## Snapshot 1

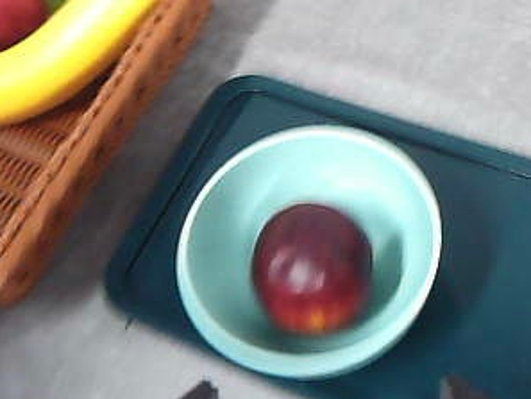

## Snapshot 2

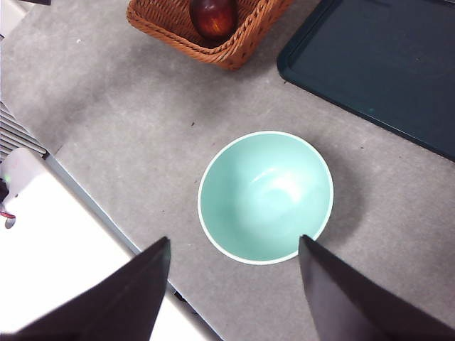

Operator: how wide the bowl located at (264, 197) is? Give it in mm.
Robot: Maybe 117 millimeters.
